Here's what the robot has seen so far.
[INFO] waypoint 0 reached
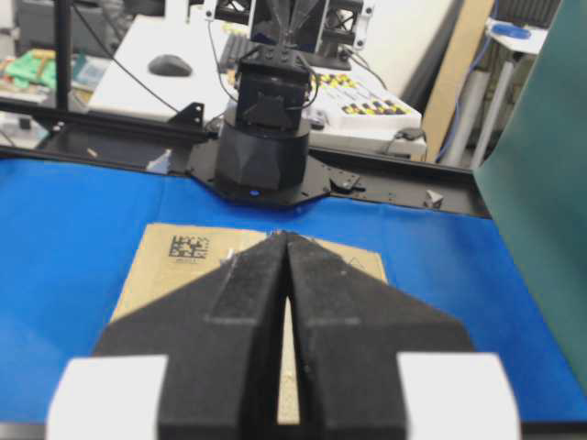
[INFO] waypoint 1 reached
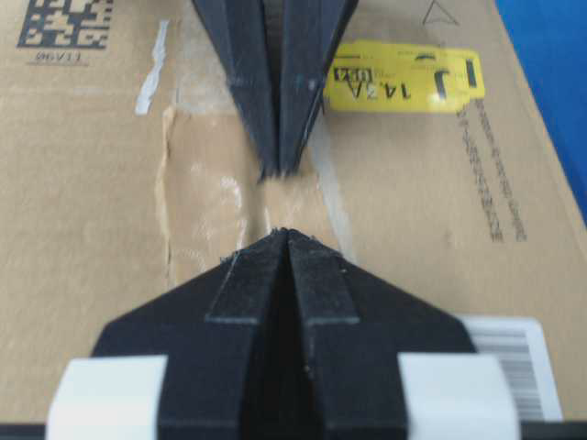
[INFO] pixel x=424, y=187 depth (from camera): 7.5 inches
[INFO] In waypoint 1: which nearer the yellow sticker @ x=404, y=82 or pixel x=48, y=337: pixel x=48, y=337
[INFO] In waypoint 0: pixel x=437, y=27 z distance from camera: 115.0 inches
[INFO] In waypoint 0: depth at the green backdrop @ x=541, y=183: 29.7 inches
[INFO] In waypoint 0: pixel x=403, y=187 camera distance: 37.0 inches
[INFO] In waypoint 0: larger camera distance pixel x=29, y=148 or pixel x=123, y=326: pixel x=29, y=148
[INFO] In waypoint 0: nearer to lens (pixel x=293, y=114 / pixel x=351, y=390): pixel x=351, y=390
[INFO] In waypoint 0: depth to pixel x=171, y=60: 50.6 inches
